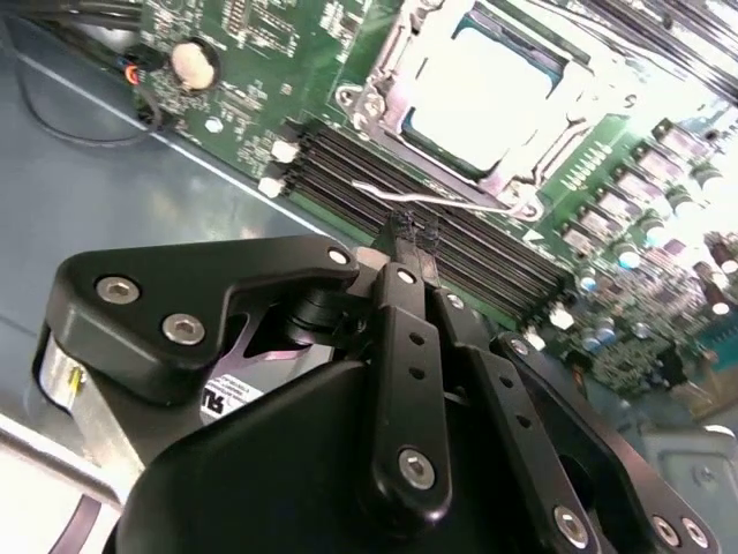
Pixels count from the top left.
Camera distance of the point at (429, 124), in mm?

183

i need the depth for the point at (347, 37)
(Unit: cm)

18.0

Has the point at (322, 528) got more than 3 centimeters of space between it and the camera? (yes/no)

Yes.

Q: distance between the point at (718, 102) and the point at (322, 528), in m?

0.187

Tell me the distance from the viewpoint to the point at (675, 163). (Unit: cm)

17.2

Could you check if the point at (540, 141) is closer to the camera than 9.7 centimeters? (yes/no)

No.

